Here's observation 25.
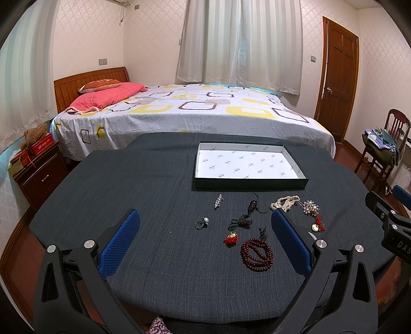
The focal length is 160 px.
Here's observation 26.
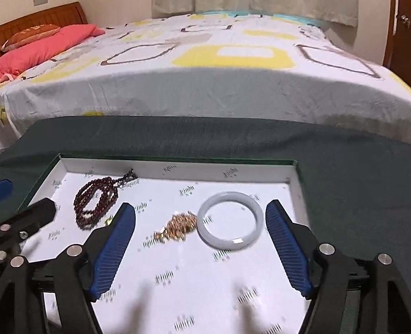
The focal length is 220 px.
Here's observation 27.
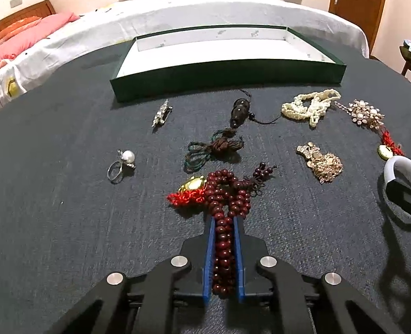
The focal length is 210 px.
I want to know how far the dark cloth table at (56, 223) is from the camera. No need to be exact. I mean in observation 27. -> 5 in, roughly.
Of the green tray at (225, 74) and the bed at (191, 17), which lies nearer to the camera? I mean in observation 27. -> The green tray is closest.
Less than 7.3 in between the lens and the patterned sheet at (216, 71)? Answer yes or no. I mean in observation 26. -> No.
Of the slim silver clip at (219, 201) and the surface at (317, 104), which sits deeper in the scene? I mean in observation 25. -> Probably the surface at (317, 104).
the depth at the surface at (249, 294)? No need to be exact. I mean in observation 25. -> It's roughly 7 in from the lens.
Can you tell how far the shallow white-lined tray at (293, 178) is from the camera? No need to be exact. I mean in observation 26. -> Roughly 9 in.
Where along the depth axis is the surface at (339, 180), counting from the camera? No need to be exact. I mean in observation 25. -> It's about 17 in away.
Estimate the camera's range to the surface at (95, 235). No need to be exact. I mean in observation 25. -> 10 in.
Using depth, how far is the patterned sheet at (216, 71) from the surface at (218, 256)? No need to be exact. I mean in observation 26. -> Close to 12 in.
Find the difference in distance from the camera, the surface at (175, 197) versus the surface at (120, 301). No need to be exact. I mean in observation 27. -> About 3 in.
